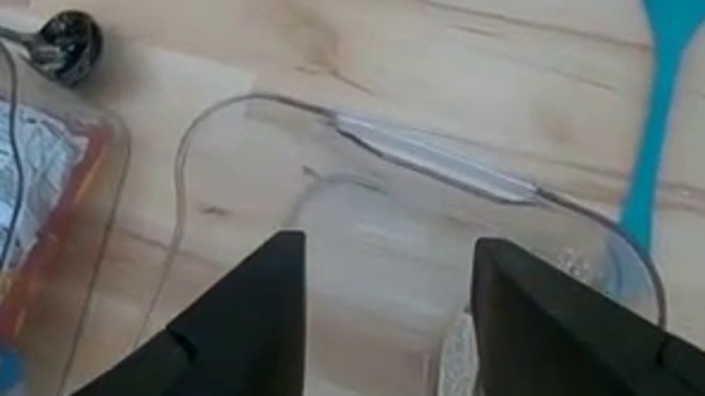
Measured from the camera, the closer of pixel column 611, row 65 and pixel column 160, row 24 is pixel column 611, row 65.
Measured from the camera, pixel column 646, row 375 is 68mm away.
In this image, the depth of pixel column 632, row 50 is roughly 343mm.
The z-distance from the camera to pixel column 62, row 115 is 392mm.
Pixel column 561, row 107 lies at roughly 348mm from the camera.
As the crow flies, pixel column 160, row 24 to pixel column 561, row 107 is 211mm.
